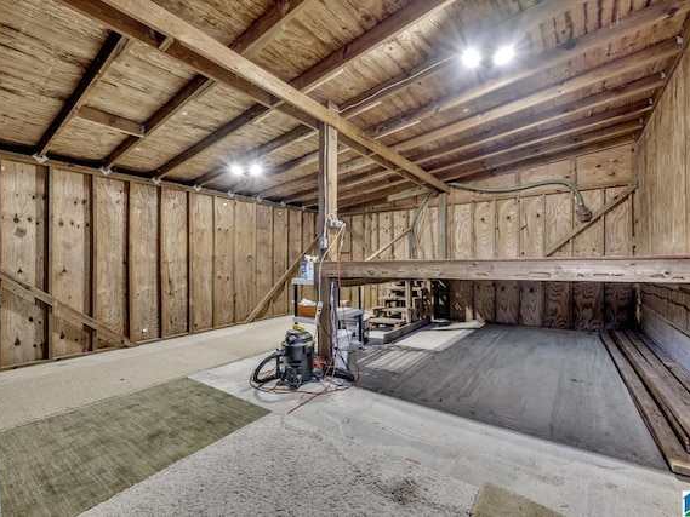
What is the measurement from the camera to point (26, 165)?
382cm

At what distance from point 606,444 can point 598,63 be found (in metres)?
3.11

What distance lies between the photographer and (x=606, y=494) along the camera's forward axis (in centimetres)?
134

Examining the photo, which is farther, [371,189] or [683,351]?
[371,189]

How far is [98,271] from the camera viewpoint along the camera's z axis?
429 centimetres

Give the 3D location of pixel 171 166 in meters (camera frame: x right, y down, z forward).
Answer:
(-2.35, -1.26, 4.31)

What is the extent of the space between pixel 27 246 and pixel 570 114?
655 centimetres

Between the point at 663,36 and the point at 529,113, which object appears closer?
the point at 663,36

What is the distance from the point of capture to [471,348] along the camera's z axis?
3792mm

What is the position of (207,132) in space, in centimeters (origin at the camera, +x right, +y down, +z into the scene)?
(-154, -144, 355)

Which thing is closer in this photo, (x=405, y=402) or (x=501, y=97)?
(x=405, y=402)

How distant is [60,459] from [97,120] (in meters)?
2.82

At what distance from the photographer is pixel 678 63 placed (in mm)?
2516

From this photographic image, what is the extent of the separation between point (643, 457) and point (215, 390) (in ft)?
9.87

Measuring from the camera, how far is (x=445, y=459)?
5.43 ft

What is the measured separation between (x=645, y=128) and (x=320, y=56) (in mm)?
4240

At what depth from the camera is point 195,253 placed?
5.22 meters

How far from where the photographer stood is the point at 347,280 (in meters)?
3.37

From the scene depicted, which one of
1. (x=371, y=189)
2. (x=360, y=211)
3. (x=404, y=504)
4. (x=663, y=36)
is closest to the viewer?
(x=404, y=504)

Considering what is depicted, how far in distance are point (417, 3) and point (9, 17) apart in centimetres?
250

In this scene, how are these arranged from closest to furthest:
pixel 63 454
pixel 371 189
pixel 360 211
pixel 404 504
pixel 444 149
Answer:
pixel 404 504, pixel 63 454, pixel 444 149, pixel 371 189, pixel 360 211

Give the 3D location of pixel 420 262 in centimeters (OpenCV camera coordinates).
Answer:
(62, 3, 244)

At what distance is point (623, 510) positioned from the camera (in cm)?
124
